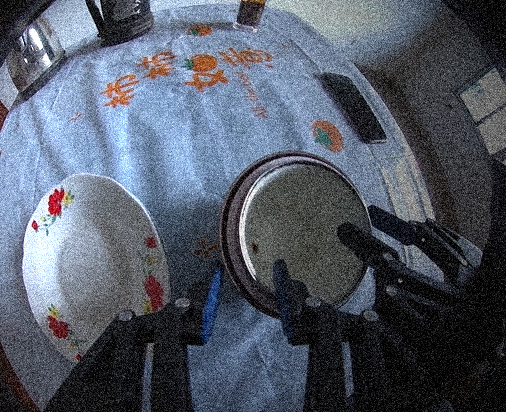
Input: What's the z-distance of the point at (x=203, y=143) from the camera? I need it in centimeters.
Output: approx. 19.5 cm
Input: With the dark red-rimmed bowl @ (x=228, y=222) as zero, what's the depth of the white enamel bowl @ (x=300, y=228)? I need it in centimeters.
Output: approx. 5.2 cm
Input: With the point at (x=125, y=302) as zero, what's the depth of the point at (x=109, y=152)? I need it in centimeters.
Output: approx. 3.9 cm
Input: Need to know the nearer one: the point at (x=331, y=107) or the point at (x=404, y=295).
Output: the point at (x=404, y=295)
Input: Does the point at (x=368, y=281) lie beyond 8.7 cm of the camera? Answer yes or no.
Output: yes
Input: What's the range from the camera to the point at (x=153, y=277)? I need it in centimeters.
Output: approx. 12.4 cm
